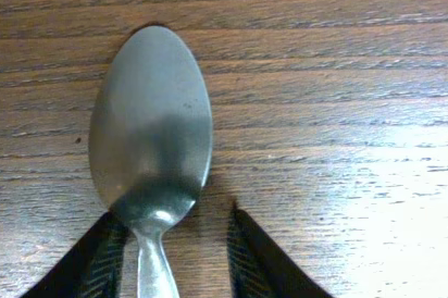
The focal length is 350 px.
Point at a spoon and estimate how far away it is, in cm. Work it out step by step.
Location: (151, 128)
Edge pixels: (90, 162), (209, 162)
Apparent size = 209 − 90 = 119 px
Real size ≈ 3.0 cm
Distance from the camera = focal length × real size / apparent size = 350 × 3.0 / 119 = 8.8 cm
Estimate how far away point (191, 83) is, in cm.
8.2
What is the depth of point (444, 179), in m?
0.094
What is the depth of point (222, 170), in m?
0.093
